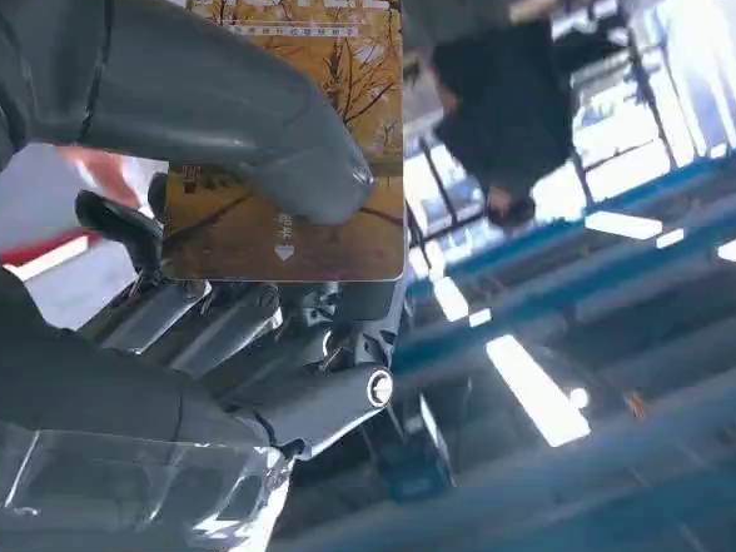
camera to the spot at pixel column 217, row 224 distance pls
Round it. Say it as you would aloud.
eleven centimetres
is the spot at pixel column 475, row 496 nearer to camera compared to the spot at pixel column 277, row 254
no
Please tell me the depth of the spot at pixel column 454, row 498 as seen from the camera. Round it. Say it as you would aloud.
two hundred twenty-four centimetres
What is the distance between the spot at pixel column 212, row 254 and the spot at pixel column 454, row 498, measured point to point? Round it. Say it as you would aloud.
two hundred thirty-five centimetres
